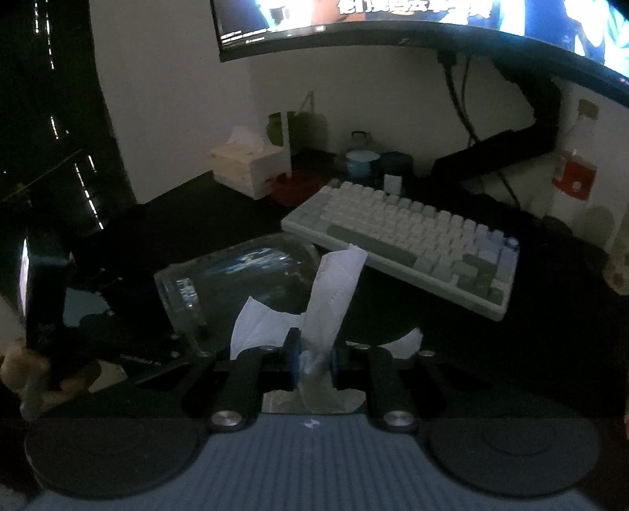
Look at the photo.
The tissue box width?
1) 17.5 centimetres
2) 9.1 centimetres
2) 9.1 centimetres
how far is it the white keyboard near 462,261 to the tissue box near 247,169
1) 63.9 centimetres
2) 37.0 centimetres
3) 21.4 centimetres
2) 37.0 centimetres
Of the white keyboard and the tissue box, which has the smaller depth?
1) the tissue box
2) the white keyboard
2) the white keyboard
